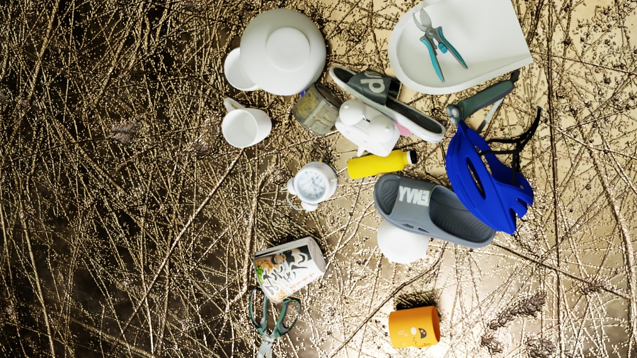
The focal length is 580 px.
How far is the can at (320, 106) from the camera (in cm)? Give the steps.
Edge pixels: (330, 89), (304, 127)
Actual size ~ 9.6 cm
Apparent size = sqrt((330 - 304)**2 + (127 - 89)**2) = 46 px
Depth = focal length * actual size / apparent size = 580 * 9.6 / 46 = 121.0 cm
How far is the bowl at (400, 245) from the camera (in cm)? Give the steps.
Edge pixels: (377, 237), (426, 255)
Actual size ~ 11.2 cm
Apparent size = sqrt((426 - 377)**2 + (255 - 237)**2) = 52 px
Depth = focal length * actual size / apparent size = 580 * 11.2 / 52 = 124.9 cm
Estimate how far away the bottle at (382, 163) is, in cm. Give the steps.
Edge pixels: (347, 169), (417, 156)
Actual size ~ 14.9 cm
Apparent size = sqrt((417 - 347)**2 + (169 - 156)**2) = 71 px
Depth = focal length * actual size / apparent size = 580 * 14.9 / 71 = 121.7 cm
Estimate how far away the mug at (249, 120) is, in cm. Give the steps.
Edge pixels: (237, 101), (237, 147)
Actual size ~ 10.0 cm
Apparent size = 147 - 101 = 46 px
Depth = focal length * actual size / apparent size = 580 * 10.0 / 46 = 126.1 cm
